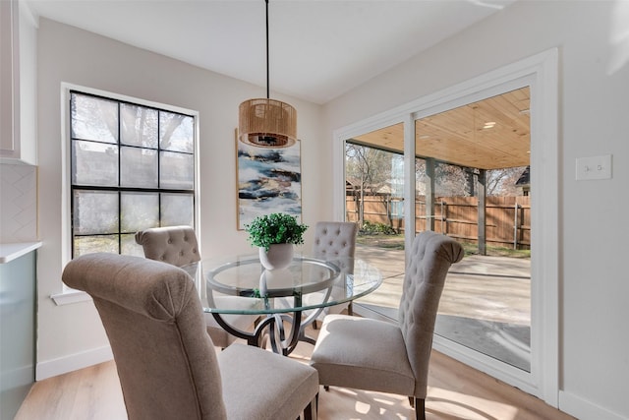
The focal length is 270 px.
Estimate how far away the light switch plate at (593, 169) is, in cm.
150.2
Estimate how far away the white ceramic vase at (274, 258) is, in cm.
181.0
